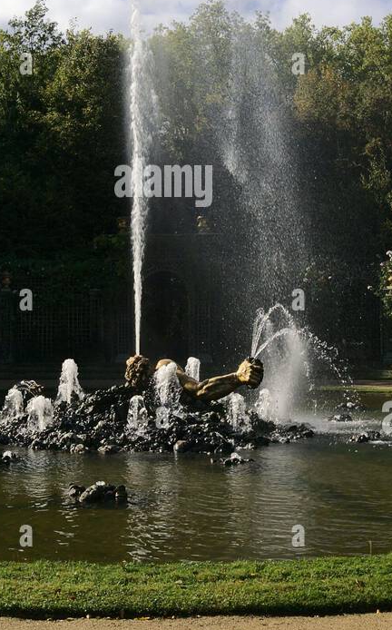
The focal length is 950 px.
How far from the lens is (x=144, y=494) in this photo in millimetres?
10930

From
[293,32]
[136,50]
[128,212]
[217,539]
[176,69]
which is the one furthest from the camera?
[293,32]

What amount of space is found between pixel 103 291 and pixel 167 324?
17.9 ft

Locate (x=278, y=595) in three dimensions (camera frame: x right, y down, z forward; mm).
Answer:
(555, 1900, 6675)

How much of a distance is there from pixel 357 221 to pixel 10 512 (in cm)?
2689

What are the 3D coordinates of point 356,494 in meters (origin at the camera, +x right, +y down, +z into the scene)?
(1.78, 1.98, 10.84)

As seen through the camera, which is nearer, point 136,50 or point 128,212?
point 136,50

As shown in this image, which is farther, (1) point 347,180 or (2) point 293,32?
(2) point 293,32

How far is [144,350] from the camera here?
3319cm

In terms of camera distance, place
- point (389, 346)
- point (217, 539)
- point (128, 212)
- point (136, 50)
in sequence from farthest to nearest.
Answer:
point (128, 212)
point (389, 346)
point (136, 50)
point (217, 539)

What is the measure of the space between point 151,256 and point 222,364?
5137 mm

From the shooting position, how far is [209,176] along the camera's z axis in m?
36.9

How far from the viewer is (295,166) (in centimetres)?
3792

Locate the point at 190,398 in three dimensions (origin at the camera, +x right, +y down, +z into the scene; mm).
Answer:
(-105, 1409, 16245)

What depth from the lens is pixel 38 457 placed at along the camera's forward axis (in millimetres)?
13882

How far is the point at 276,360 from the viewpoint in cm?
2707

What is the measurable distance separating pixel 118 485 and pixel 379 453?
14.3 feet

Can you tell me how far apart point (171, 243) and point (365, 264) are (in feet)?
22.2

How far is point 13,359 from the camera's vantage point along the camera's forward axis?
3039 centimetres

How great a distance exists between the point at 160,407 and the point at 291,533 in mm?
7172

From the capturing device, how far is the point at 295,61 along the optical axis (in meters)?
39.5

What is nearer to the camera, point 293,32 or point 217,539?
point 217,539

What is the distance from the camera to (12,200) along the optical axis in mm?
34663
